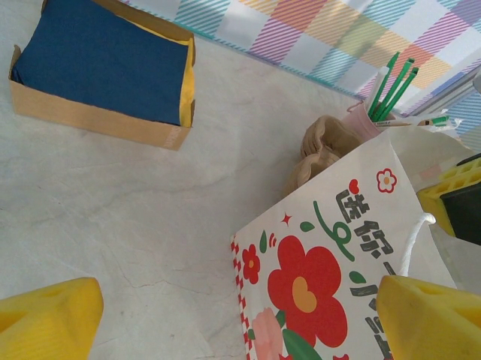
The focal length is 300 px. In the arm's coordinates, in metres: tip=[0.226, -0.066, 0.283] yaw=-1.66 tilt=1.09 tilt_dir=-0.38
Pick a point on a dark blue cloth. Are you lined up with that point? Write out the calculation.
Dark blue cloth: pixel (86, 55)
Spot straight below the gripper: (109, 342)
Offset right in the picture ≈ -0.109 m
Offset up in the picture ≈ 0.337 m
Picture right, in the arm's axes = (cos(yaw), sin(yaw)) = (cos(-1.66), sin(-1.66)) = (-0.089, -0.996)
Picture up, in the arm's axes = (-sin(yaw), cos(yaw)) = (0.996, -0.089)
Move = offset right × picture right + offset up × picture up = -0.109 × (-0.089, -0.996) + 0.337 × (0.996, -0.089) = (0.345, 0.079) m
Goal = tip + move = (0.226, -0.066) + (0.345, 0.079) = (0.571, 0.013) m
Length of the move = √(0.345² + 0.079²) = 0.354 m
Lined up (within 0.02 m)? 0.354 ≥ 0.02, so no
